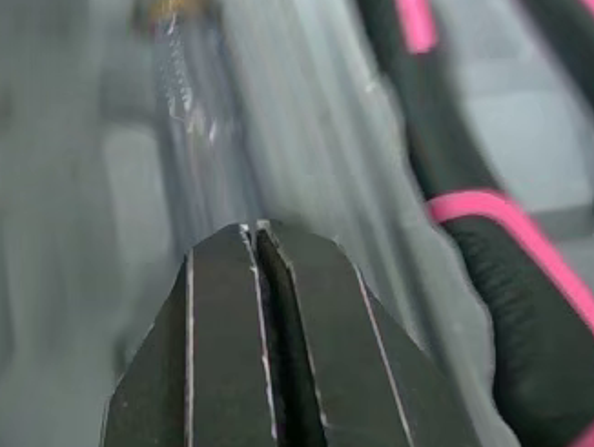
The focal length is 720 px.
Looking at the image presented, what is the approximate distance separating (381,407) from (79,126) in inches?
3.25

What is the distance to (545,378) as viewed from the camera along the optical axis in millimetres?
101

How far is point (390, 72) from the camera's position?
12.4cm

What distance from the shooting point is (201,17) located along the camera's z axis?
126 mm

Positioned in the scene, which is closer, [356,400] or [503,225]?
[356,400]

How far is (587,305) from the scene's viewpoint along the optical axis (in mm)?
106

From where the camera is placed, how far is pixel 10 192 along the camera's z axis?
0.114 metres

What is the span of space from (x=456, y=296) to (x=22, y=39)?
8.8 centimetres

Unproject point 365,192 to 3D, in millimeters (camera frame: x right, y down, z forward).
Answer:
(10, -5, 110)

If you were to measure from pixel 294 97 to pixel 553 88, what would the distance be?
5.6 centimetres

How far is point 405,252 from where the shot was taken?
0.106 meters

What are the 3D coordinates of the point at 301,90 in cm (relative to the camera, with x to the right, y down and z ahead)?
(0.0, -2.2, 11.6)

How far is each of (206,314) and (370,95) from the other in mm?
60

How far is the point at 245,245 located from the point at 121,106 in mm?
53

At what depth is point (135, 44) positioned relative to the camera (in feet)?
0.424

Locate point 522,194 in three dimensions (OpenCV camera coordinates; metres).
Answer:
(0.038, -0.005, 0.130)

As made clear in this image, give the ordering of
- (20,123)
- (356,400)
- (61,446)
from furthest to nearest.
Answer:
(20,123) > (61,446) > (356,400)

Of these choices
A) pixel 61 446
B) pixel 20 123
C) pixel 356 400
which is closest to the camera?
pixel 356 400

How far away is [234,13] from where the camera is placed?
0.122 m

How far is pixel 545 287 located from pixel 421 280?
17 mm

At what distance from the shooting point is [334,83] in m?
0.119

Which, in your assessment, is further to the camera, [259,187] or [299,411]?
[259,187]
